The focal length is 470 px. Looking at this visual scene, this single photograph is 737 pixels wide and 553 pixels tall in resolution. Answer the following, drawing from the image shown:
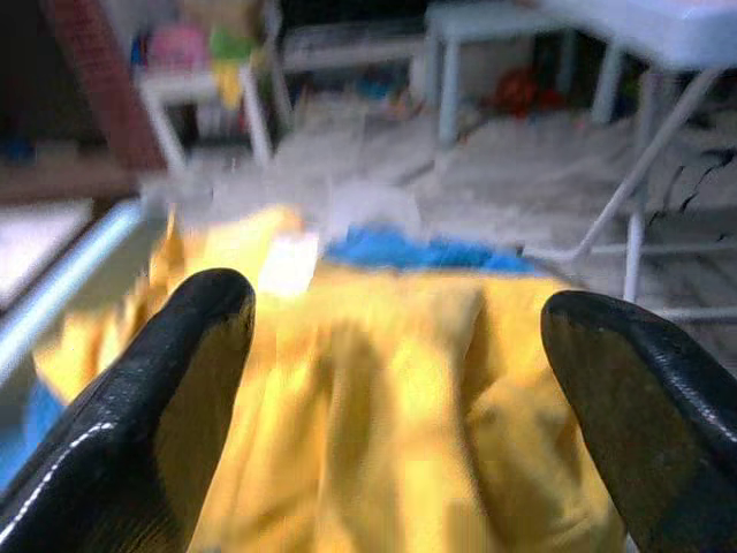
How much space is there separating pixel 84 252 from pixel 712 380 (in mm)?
421

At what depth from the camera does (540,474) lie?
15.0 centimetres

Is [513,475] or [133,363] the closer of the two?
[133,363]

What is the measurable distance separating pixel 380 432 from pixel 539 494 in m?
0.057

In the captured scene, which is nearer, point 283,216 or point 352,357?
point 352,357

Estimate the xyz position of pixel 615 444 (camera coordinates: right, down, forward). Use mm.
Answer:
(40, 28, 76)

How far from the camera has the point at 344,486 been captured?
0.132 m

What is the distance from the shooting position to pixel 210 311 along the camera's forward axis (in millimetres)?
77

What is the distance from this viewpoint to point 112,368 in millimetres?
64

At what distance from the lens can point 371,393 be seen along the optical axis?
0.145 m

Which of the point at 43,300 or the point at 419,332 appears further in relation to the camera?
the point at 43,300

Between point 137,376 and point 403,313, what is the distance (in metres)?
0.110

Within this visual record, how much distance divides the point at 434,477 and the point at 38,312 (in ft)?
1.044

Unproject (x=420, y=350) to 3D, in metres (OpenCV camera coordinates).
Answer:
(0.015, 0.024, 0.149)

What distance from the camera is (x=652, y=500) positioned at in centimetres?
6.7

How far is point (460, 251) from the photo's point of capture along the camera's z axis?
0.319m

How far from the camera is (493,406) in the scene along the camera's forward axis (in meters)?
0.164

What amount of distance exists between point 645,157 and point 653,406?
0.838 m

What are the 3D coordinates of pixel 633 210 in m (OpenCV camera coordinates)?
(0.479, -0.120, 0.851)

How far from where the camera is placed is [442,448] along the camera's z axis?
4.88 inches

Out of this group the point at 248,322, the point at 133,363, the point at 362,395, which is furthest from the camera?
the point at 362,395

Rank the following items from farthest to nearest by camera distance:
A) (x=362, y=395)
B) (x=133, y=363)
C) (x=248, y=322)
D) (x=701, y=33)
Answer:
1. (x=701, y=33)
2. (x=362, y=395)
3. (x=248, y=322)
4. (x=133, y=363)

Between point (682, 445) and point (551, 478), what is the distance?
0.100 meters
